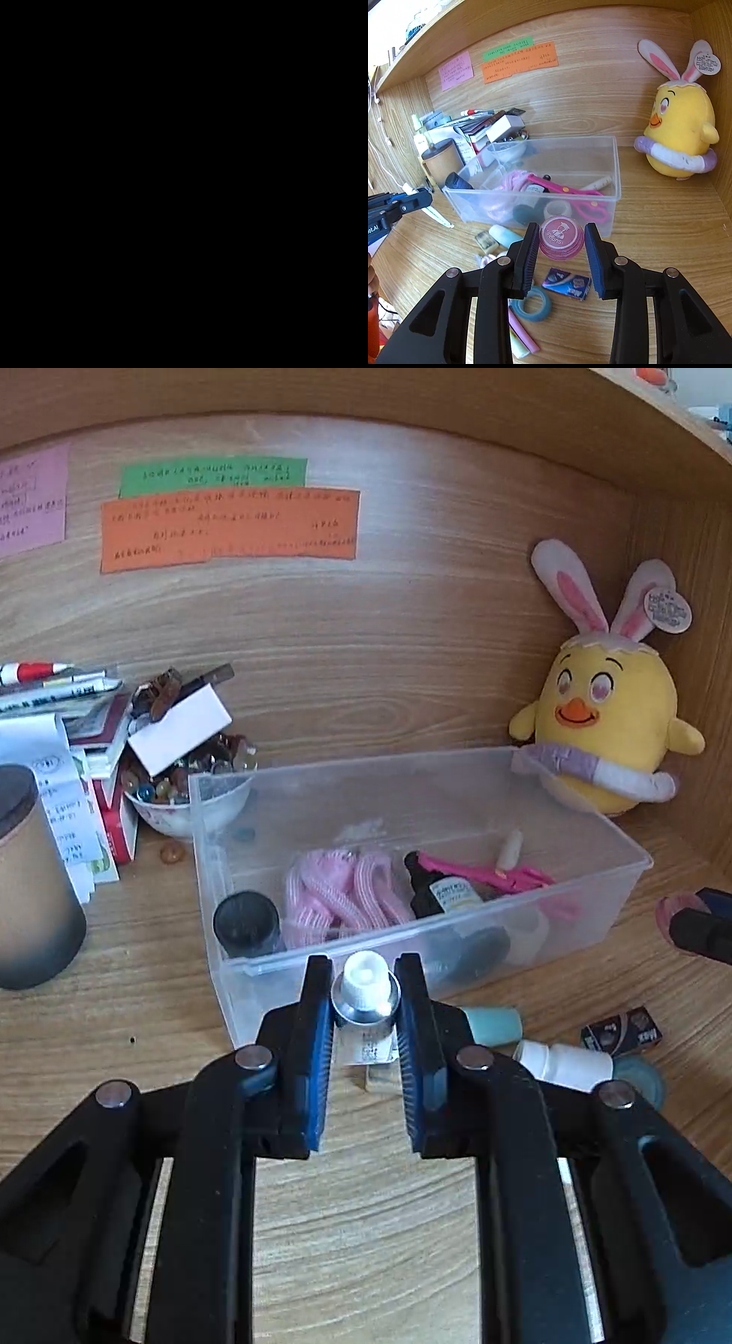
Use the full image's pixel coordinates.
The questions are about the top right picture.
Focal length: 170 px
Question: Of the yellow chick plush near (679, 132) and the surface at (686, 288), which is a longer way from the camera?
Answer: yellow chick plush near (679, 132)

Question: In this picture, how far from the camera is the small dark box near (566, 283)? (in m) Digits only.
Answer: 0.162

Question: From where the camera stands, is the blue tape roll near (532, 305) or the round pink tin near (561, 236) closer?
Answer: round pink tin

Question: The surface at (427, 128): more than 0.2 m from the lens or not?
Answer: yes

